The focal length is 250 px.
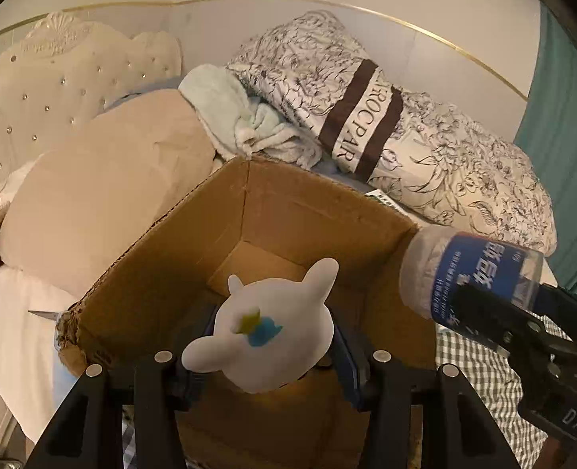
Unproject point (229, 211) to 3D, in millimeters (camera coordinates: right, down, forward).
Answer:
(-71, -28, 290)

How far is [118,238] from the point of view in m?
0.256

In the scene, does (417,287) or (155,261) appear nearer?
(417,287)

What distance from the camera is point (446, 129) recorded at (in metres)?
0.497

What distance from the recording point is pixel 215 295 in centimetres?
29.3

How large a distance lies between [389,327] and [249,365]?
202 millimetres

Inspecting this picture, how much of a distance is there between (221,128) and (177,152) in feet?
0.407

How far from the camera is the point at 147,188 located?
0.316 meters

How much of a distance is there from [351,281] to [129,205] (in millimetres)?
334

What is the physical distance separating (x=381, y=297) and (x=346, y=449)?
176 millimetres

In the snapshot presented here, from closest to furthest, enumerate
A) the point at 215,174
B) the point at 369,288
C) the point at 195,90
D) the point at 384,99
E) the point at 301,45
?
the point at 215,174
the point at 369,288
the point at 384,99
the point at 195,90
the point at 301,45

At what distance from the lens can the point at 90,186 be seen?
266mm

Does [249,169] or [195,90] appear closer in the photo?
[249,169]

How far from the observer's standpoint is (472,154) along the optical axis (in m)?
0.495

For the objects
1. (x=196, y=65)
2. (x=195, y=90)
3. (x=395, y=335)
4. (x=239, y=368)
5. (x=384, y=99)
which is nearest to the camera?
(x=239, y=368)

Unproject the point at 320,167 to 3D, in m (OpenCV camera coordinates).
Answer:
(0.083, -0.171, 0.609)

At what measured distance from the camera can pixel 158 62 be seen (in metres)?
0.938

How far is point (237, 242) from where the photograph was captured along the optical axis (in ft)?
1.190

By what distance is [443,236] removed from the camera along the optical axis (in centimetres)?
12.4

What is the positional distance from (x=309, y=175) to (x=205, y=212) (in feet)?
0.397

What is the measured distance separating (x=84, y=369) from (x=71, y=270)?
0.211m

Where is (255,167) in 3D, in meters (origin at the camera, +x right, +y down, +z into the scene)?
(-0.038, -0.080, 0.283)

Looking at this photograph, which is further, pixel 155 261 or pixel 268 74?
pixel 268 74
